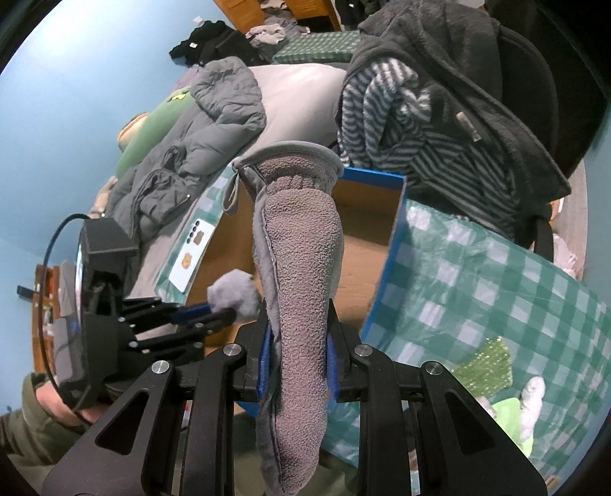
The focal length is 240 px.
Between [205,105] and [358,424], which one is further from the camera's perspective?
[205,105]

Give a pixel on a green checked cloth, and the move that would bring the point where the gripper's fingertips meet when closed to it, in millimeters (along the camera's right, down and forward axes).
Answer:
(496, 289), offset (273, 22, 102)

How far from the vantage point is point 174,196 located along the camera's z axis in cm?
89.4

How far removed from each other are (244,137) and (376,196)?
2.519 feet

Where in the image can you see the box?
[386, 244]

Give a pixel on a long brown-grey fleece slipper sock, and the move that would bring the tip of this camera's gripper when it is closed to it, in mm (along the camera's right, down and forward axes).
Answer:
(301, 267), offset (1, -28, -26)

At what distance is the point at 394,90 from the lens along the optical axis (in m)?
0.307

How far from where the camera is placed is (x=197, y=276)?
0.309m

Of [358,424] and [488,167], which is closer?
[358,424]

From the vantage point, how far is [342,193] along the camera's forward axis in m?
0.320

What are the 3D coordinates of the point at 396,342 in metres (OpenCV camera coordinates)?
(0.133, 0.126, 0.274)

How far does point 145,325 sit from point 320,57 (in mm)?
1712

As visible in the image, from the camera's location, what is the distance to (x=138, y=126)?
1247 mm

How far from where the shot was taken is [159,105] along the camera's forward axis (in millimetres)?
1208

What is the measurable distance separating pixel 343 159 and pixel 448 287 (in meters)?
0.385

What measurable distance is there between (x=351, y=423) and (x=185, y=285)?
410 mm

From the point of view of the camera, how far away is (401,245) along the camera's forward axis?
312 mm

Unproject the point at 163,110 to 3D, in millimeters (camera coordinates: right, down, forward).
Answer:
(-836, -863, 1135)

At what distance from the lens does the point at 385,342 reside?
279mm

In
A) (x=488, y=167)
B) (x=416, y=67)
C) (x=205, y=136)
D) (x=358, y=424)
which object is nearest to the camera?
(x=358, y=424)
